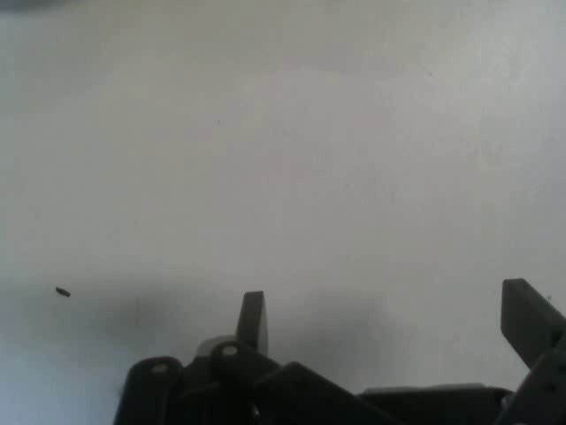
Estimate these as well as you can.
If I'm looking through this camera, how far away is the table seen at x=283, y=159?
From where the picture was taken, the table seen at x=283, y=159 is about 11.8 inches away.

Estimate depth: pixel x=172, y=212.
From where the picture was taken, pixel x=172, y=212 is about 11.9 inches away.

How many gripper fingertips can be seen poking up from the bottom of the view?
There are two gripper fingertips.

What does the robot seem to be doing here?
Hovering over a mostly bare surface, with no clear task

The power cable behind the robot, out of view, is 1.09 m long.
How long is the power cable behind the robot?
The power cable is 1.09 m long.

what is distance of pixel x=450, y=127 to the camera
The distance between the lens and pixel x=450, y=127 is 11.6 inches.

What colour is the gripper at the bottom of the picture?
Black or dark grey

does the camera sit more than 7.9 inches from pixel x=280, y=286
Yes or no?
Yes

